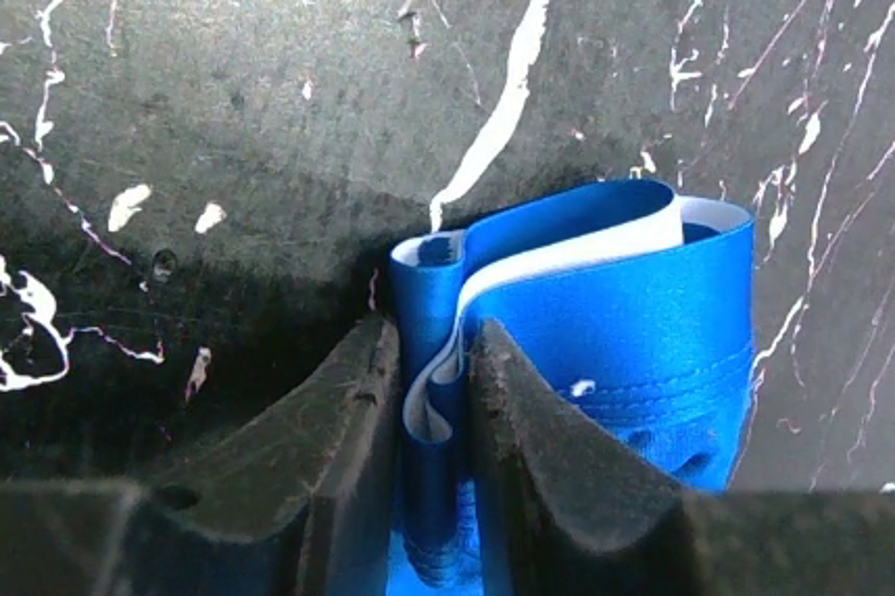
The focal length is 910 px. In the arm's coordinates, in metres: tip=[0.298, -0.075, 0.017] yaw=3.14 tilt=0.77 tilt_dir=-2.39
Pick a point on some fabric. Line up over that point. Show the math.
Fabric: at (610, 267)
Spot straight below the gripper: (428, 330)
Offset right in the picture ≈ 0.025 m
Offset up in the picture ≈ 0.010 m
Picture right, in the arm's axes = (cos(yaw), sin(yaw)) = (cos(3.14), sin(3.14)) = (-1.000, 0.002)
Picture up, in the arm's axes = (-sin(yaw), cos(yaw)) = (-0.002, -1.000)
Move = offset right × picture right + offset up × picture up = 0.025 × (-1.000, 0.002) + 0.010 × (-0.002, -1.000) = (-0.025, -0.010) m
New position = tip + move = (0.298, -0.075) + (-0.025, -0.010) = (0.273, -0.085) m
Distance to move = √((-0.025)² + (-0.010)²) = 0.027 m
Lined up before moving (within 0.02 m)? 0.027 ≥ 0.02, so no
